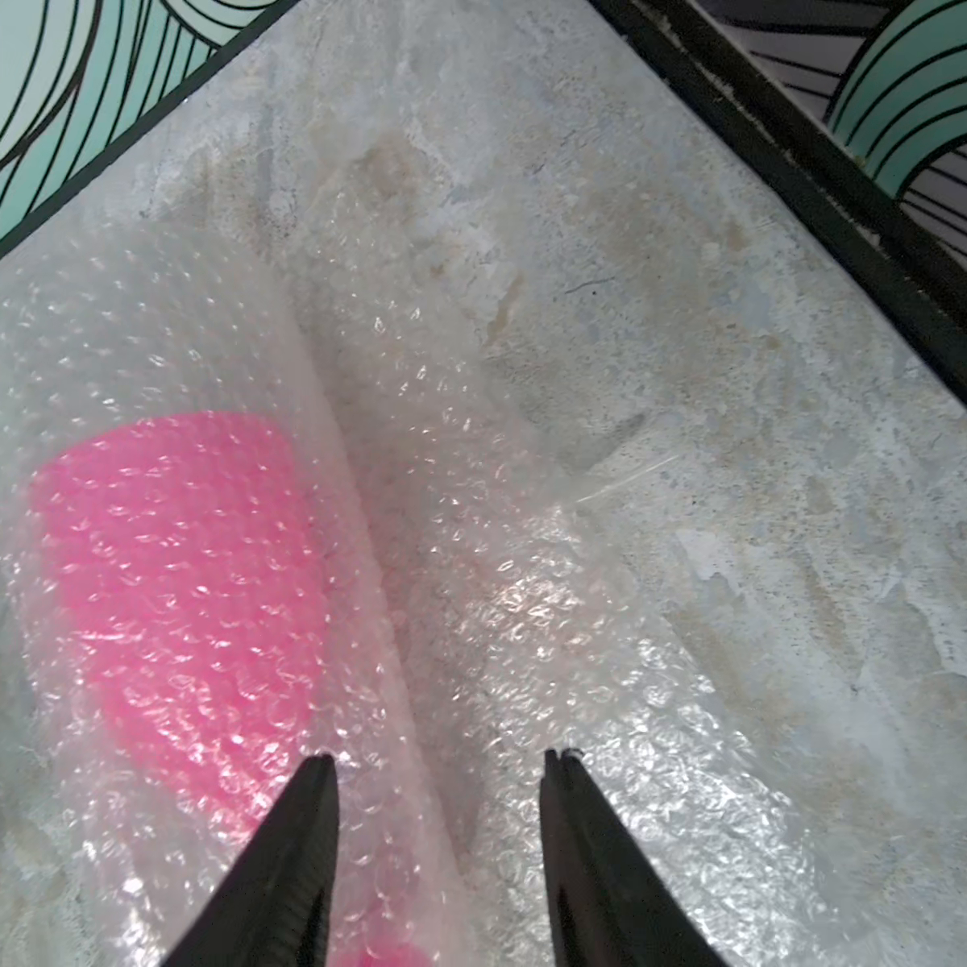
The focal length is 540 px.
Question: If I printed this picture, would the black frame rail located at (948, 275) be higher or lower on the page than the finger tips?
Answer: Higher.

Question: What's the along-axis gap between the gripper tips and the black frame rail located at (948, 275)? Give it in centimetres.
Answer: 14.2cm.

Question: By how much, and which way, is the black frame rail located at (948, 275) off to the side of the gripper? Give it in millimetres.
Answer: Right: 186mm.

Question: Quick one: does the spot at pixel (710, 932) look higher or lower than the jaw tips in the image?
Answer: Lower.

